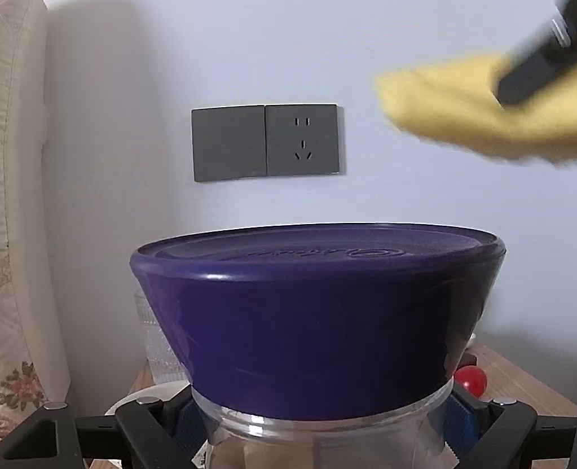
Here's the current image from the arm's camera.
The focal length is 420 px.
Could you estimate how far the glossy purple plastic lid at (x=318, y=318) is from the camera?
7.1 centimetres.
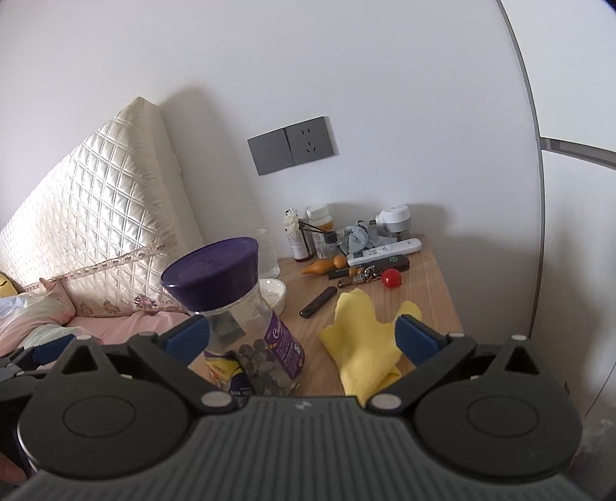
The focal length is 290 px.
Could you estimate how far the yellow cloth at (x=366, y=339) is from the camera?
28.4 centimetres.
